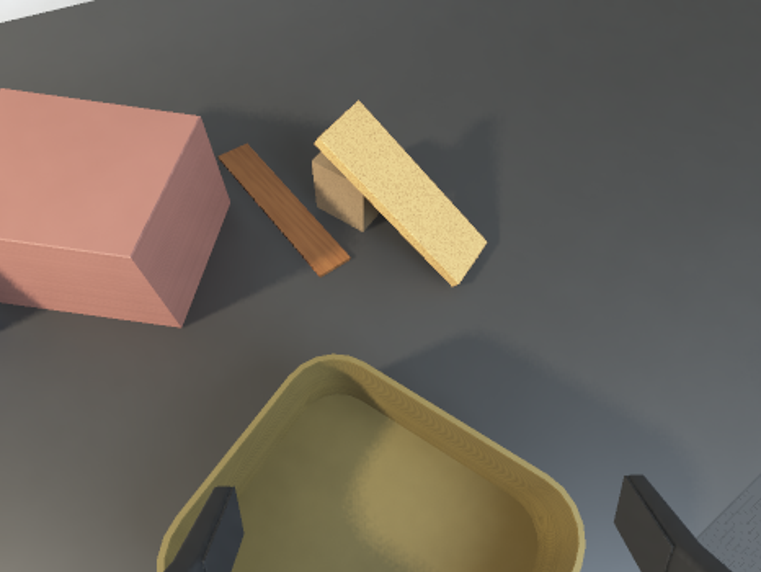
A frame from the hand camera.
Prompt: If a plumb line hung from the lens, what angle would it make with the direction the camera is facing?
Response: 32°

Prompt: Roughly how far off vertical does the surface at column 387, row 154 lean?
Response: 60°

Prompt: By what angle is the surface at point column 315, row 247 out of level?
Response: 0°

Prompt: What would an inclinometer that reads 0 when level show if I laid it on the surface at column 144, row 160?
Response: 0°

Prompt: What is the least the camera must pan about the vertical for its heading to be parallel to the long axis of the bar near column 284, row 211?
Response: 42°

